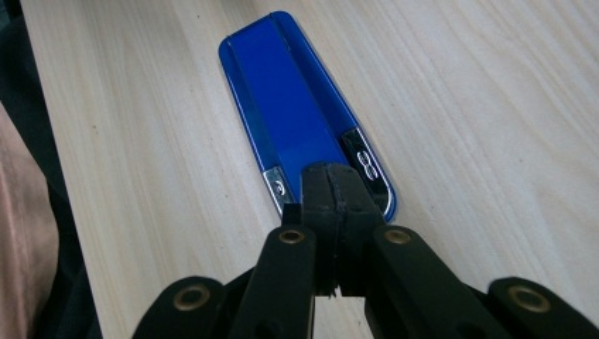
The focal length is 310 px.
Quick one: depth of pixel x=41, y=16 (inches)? 8.6in from the camera.
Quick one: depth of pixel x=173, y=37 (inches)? 7.8in from the camera.
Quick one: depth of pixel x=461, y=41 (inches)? 6.5in from the camera.
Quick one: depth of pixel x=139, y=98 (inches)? 7.6in from the camera.
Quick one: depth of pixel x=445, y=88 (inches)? 6.4in from the camera.
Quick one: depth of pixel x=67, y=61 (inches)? 8.2in from the camera.
